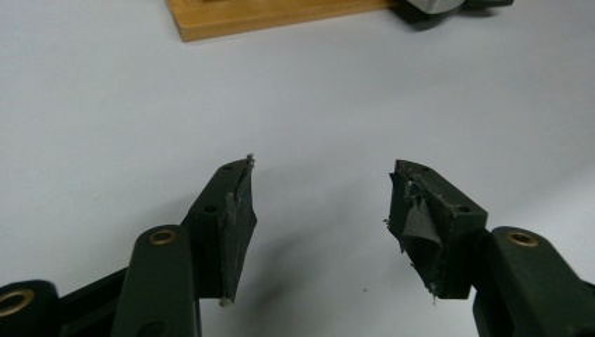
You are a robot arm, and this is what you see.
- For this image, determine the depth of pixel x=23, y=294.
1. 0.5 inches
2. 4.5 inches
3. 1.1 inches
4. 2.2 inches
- 4
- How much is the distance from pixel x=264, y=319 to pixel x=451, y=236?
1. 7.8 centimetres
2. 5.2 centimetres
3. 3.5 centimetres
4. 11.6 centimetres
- 1
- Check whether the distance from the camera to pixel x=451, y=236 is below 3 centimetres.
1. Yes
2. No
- 2
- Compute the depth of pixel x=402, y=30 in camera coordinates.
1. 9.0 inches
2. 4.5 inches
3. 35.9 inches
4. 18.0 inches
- 1
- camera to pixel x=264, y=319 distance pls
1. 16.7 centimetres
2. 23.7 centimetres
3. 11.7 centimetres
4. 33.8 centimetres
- 3
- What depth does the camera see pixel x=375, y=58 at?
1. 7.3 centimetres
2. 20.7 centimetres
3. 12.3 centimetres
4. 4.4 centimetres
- 2
